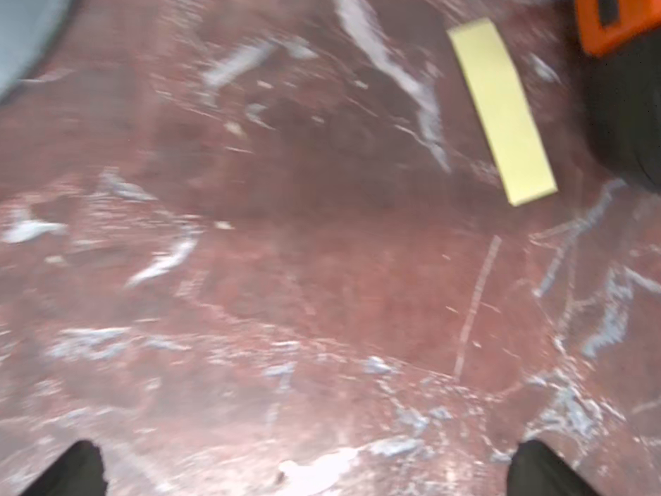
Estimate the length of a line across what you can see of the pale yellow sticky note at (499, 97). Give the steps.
Physical span ≈ 7.7 cm
Edge pixels: (472, 22), (535, 198)
Span in pixels = √((535 − 472)² + (198 − 22)²) = 187 px
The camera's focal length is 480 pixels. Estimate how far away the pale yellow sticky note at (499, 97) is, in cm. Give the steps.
Depth = focal length × physical span / span in pixels = 480 × 7.7 / 187 = 19.8 cm
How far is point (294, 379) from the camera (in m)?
0.20
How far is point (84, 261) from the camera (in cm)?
20.8
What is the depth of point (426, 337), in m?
0.20
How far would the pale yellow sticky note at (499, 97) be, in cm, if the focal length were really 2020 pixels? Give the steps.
Depth = focal length × physical span / span in pixels = 2020 × 7.7 / 187 = 83.2 cm
